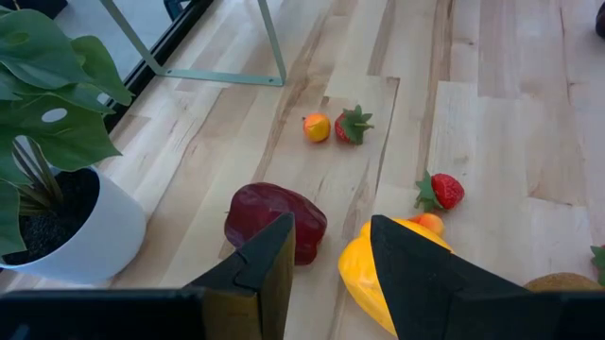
Suppose a detector swapped the horizontal pixel positions of the yellow pepper at 355,263 and the maroon fruit at 261,201, with x growing rightward. Would the x-value it gives the maroon fruit at 261,201 be too large or too small?
Answer:
Too large
If you set aside whichever of the orange at 316,127 and the yellow pepper at 355,263 is farther from the camera, is the yellow pepper at 355,263 what remains?
Answer:
Yes
Would sliding the maroon fruit at 261,201 leftward in the image start closing the horizontal gap to the yellow pepper at 355,263?
Answer:
No
Moving at the same steady speed straight from the camera, which could the gripper reach first, the orange at 316,127 or the yellow pepper at 355,263?
Answer:
The yellow pepper
